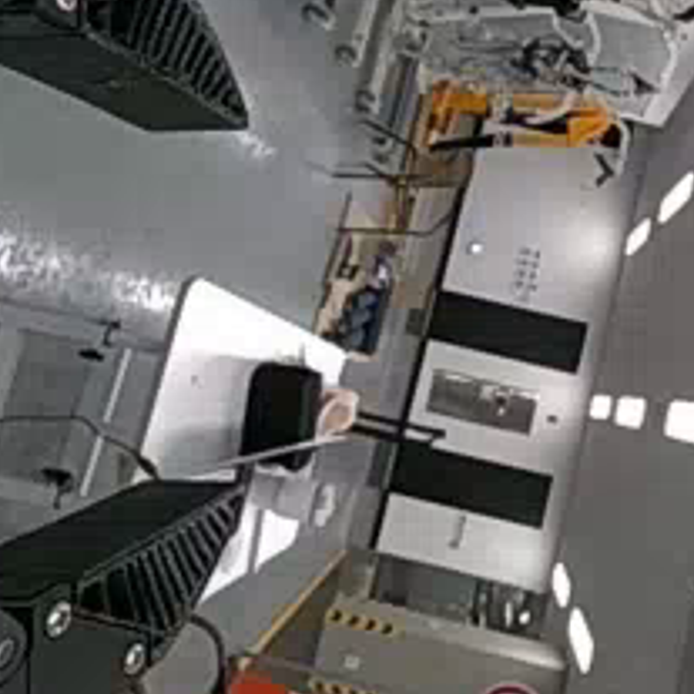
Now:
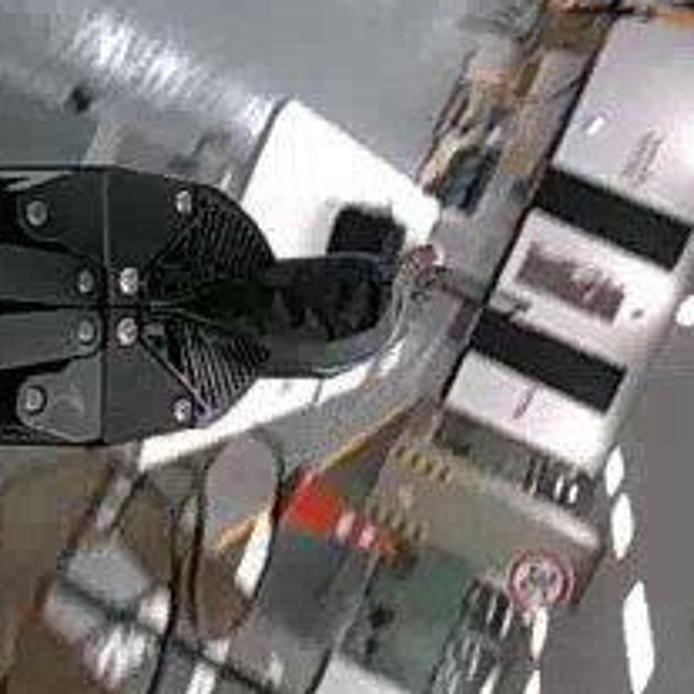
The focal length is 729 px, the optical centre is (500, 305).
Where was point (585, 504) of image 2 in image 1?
[538, 626]
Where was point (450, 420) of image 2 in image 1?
[385, 567]
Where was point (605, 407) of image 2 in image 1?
[538, 520]
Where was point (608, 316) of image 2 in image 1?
[524, 428]
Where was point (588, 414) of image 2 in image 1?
[523, 530]
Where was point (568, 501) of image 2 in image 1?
[520, 626]
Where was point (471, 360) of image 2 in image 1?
[395, 500]
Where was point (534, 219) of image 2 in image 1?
[433, 347]
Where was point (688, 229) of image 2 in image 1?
[583, 329]
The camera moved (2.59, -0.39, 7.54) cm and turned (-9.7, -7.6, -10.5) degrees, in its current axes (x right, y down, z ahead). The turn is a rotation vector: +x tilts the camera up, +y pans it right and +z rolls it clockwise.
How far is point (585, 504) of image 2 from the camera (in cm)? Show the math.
Same point in image 1: (538, 626)
Lens distortion: small
Corrected for the turn = (538, 626) rotated by (9.7, 7.6, 10.5) degrees = (585, 501)
Parallax in y = 501 − 504 = -3 px, too small to triangulate
Depth ≈ 1025.3 cm
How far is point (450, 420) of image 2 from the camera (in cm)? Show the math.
Same point in image 1: (385, 567)
Lens distortion: small
Corrected for the turn = (385, 567) rotated by (9.7, 7.6, 10.5) degrees = (453, 417)
Parallax in x = 453 − 450 = 3 px, too small to triangulate
Depth ≈ 1053.7 cm
